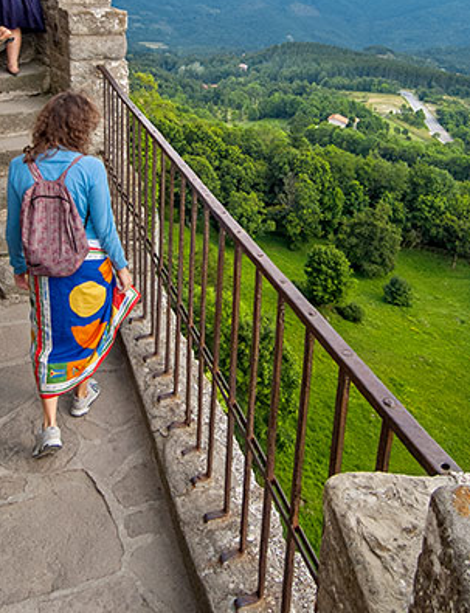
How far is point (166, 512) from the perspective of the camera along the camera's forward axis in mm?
2703

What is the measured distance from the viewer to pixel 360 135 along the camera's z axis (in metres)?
65.6

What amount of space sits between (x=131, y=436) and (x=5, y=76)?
352 centimetres

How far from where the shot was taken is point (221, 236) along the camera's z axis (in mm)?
2150

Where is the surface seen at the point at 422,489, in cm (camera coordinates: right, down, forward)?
(39, 38, 138)

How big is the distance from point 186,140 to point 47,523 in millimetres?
35632

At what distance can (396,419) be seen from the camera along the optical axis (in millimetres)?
1331

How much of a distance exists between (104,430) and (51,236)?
1.07m

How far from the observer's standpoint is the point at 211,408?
2662mm

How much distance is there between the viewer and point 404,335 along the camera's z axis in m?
37.9

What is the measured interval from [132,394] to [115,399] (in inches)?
3.6

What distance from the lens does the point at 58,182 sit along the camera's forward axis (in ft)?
8.22

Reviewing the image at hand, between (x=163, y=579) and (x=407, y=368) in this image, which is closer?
(x=163, y=579)

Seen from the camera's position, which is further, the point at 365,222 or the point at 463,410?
the point at 365,222

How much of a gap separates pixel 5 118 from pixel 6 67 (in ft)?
3.99

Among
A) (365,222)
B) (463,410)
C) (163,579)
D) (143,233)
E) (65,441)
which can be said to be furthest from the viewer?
(365,222)

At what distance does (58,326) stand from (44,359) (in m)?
0.17

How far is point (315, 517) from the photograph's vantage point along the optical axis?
1967cm

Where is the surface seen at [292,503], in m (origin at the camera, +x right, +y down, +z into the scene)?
(0.16, 0.53, 1.80)

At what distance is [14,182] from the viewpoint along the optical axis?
2.58m

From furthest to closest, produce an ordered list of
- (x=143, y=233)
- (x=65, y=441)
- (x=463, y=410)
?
(x=463, y=410), (x=143, y=233), (x=65, y=441)

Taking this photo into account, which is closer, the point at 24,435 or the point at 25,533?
the point at 25,533

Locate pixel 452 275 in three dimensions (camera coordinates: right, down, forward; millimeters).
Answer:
(16490, -2489, 48188)
